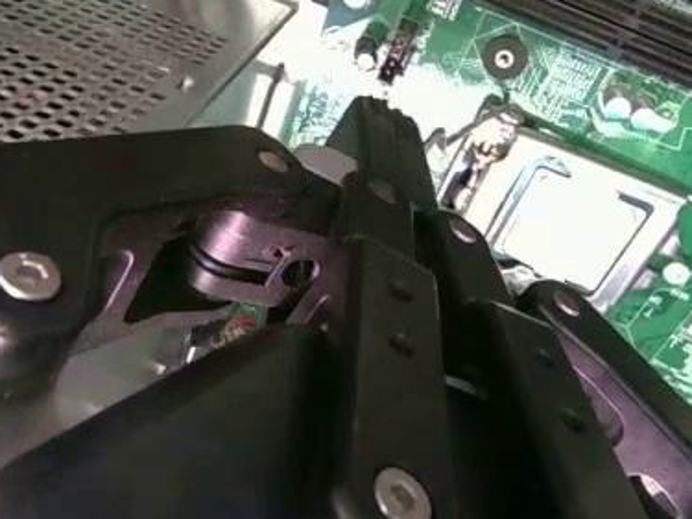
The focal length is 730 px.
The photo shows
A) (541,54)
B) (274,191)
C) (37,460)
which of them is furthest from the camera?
(541,54)

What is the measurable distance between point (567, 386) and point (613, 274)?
0.138 meters

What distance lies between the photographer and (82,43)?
150 mm

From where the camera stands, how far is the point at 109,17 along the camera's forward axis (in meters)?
0.164

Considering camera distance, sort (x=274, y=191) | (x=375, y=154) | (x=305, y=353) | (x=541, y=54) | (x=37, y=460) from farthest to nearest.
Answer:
(x=541, y=54)
(x=375, y=154)
(x=274, y=191)
(x=305, y=353)
(x=37, y=460)

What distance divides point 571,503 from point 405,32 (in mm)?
146

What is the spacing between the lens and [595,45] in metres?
0.187

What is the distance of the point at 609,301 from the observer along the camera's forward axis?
228 millimetres

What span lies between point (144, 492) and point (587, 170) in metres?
0.170

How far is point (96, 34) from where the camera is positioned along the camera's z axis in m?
0.156

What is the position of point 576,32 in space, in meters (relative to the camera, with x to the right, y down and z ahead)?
(0.059, -0.058, 0.185)

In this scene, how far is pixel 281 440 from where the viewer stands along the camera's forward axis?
0.247 ft

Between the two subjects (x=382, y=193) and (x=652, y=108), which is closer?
(x=382, y=193)

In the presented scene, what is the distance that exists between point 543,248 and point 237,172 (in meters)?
0.136

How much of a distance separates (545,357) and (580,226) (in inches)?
4.90

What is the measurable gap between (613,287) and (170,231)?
0.163m

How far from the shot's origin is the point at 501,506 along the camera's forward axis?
0.082 meters

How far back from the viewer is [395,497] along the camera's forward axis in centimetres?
6.6

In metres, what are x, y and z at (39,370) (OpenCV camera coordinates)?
(-0.029, 0.011, 0.070)

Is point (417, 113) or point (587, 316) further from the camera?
point (417, 113)

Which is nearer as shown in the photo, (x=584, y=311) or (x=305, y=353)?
(x=305, y=353)

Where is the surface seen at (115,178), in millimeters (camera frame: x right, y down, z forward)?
(-29, -10, 91)

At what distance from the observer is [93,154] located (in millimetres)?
93
